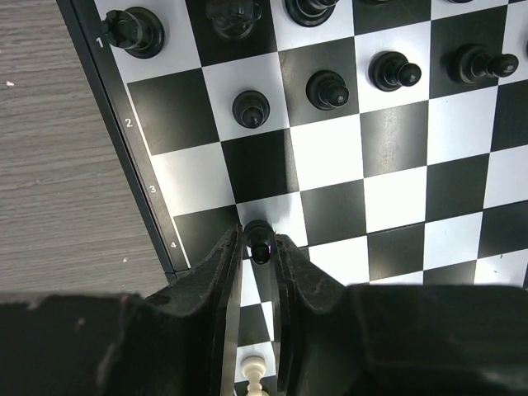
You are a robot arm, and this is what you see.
**Question:** With only the camera's flash lighting them and equally reflective surfaces, which should I tell someone will look brighter, the white pawn located at (253, 366) or the small black pawn located at (391, 72)?
**Answer:** The small black pawn.

**Question:** If I add a logo on one half, which half makes it overlap the small black pawn located at (391, 72), left or right?
**Answer:** Right.

**Question:** With two side-by-side cameras at this spot, which would have the bigger pixel offset between views: the white pawn located at (253, 366) or the small black pawn located at (391, 72)?
**Answer:** The small black pawn.

**Question:** If you numbered the white pawn located at (253, 366) and the small black pawn located at (391, 72) from right to left, which would get number 1: the white pawn located at (253, 366) or the small black pawn located at (391, 72)?
**Answer:** The small black pawn.

